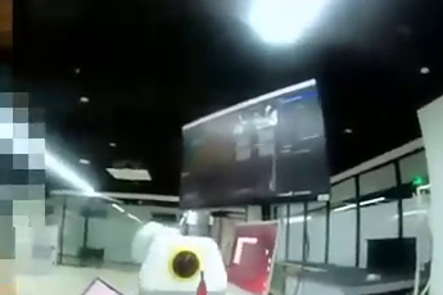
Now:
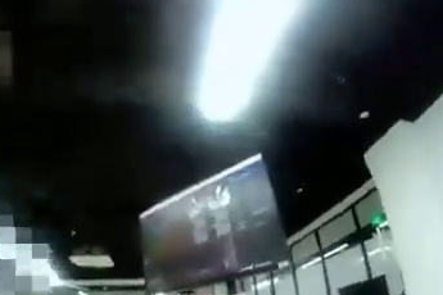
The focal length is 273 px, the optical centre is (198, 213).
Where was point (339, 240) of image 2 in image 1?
[378, 192]
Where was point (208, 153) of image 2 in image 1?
[259, 72]
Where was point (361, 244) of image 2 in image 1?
[398, 201]
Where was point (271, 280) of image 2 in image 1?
[305, 217]
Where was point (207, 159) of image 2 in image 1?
[257, 78]
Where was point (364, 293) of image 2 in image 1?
[391, 250]
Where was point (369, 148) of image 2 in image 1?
[423, 105]
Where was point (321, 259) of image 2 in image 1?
[357, 206]
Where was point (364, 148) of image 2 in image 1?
[418, 103]
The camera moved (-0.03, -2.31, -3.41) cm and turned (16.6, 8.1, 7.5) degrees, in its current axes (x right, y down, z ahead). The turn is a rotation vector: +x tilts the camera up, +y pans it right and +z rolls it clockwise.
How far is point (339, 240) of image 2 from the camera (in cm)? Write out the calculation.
In image 1: (378, 192)
Lens distortion: too large to triangulate
Estimated depth ≈ 391.7 cm
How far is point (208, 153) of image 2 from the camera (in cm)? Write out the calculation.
In image 1: (259, 72)
Lens distortion: too large to triangulate
Estimated depth ≈ 256.2 cm
